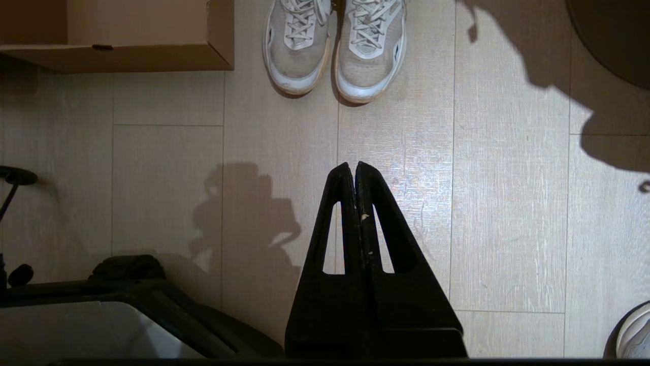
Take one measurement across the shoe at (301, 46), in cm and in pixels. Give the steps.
Real size: about 11.0 cm
Endpoints: (263, 45), (329, 48)
Apparent size = sqrt((329 - 263)^2 + (48 - 45)^2) = 66 px
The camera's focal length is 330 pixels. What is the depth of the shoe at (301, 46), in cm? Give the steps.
Distance = focal length * real size / apparent size = 330 * 11.0 / 66 = 55.0 cm
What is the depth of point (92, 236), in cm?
59.7
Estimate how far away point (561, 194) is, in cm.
57.6
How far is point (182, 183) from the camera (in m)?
0.591
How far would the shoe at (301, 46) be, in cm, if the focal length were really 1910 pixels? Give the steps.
Distance = focal length * real size / apparent size = 1910 * 11.0 / 66 = 318.3 cm
